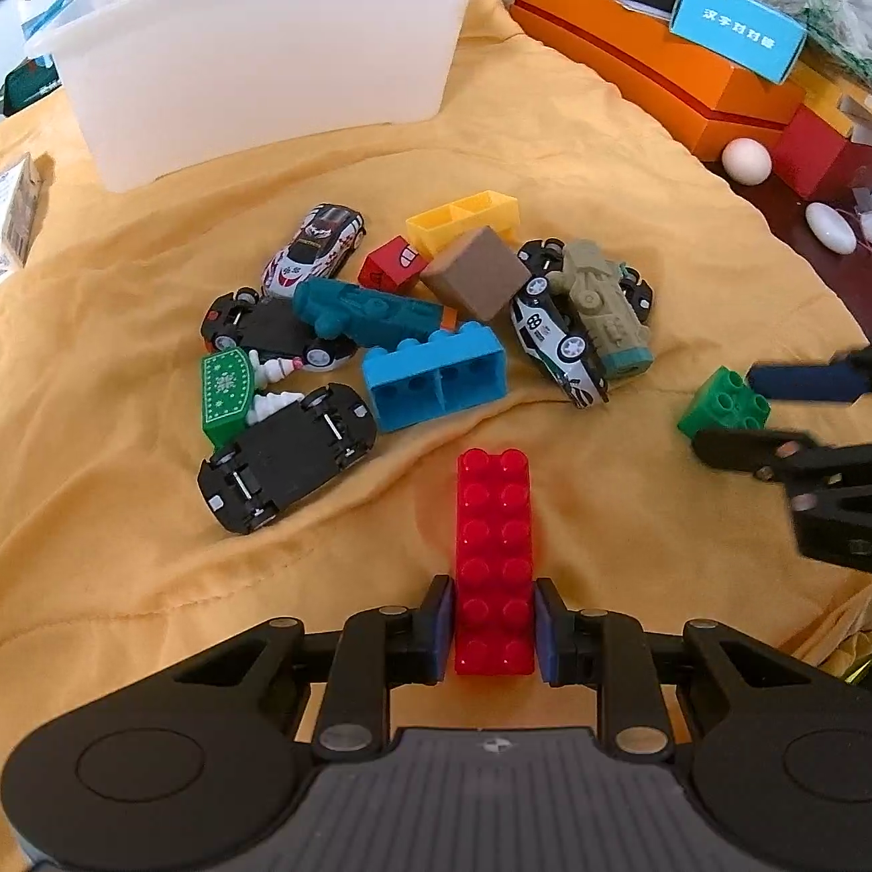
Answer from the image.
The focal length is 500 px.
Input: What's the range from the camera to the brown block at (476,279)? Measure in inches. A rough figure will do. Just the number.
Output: 7
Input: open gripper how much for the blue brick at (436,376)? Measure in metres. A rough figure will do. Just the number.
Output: 0.03
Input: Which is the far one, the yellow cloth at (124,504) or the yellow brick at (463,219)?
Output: yellow brick
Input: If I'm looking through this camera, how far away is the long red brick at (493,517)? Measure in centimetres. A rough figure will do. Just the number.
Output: 15
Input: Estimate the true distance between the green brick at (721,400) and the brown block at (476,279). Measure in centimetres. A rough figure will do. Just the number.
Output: 11
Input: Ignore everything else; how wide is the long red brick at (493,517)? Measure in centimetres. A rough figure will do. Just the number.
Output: 2
